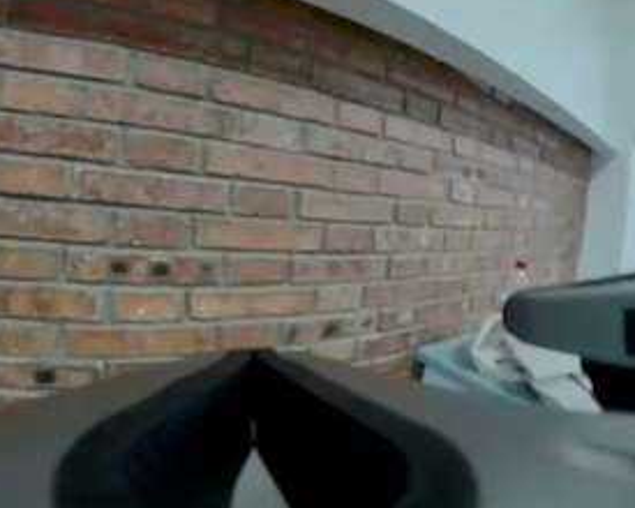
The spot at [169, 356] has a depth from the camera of 53.2cm.
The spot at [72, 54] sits 34.4cm from the camera.
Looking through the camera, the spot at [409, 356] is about 88.5cm away.
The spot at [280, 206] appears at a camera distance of 58.4cm.
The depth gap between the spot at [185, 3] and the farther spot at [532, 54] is 32.2cm.
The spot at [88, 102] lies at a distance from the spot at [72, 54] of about 7.5cm.
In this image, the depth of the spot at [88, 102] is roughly 37.5cm.
